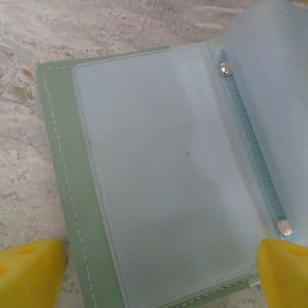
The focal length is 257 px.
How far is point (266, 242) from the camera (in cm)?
8.7
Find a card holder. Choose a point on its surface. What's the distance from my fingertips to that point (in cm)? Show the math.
Where the fingertips would meet: pixel (160, 253), depth ≈ 9.3 cm
Card holder: pixel (160, 170), depth ≈ 10.6 cm
Forward = object depth − fingertip depth = 10.6 − 9.3 = 1.3 cm
Right of the fingertips ≈ 0.0 cm
Down from the fingertips ≈ -3.0 cm
Distance = √(forward² + right² + down²) = √(1.3² + 0.0² + (-3.0)²) = 3.3 cm
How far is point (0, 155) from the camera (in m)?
0.101
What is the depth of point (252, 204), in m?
0.106
